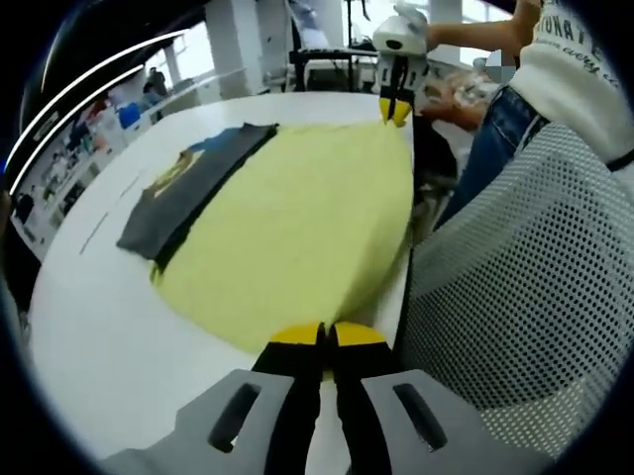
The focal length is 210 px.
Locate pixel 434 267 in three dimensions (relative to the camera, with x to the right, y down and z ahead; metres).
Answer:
(0.088, 0.028, 0.153)

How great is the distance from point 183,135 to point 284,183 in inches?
18.46

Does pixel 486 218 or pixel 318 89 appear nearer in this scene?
pixel 486 218

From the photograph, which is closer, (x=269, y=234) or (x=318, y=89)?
(x=269, y=234)

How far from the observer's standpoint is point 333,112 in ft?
1.352

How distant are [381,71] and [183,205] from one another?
13.86 inches

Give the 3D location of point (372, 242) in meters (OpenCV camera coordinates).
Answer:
(0.041, 0.009, 0.181)

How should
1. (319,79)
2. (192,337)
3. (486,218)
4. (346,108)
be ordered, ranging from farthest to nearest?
(319,79)
(346,108)
(192,337)
(486,218)

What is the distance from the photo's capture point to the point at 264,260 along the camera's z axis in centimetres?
18.1

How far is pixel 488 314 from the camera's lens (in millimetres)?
87

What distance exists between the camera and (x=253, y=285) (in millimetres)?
166

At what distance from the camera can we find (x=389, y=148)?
10.49 inches

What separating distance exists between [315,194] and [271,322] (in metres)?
0.144

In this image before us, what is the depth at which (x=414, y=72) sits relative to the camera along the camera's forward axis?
224 millimetres

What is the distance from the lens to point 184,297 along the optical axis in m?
0.158

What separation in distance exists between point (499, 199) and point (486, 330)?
0.273 ft

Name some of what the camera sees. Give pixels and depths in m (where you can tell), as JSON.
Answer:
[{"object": "yellow garment", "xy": [297, 228], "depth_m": 0.203}, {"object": "white table", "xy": [109, 336]}]

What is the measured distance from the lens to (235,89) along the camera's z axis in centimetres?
303.8
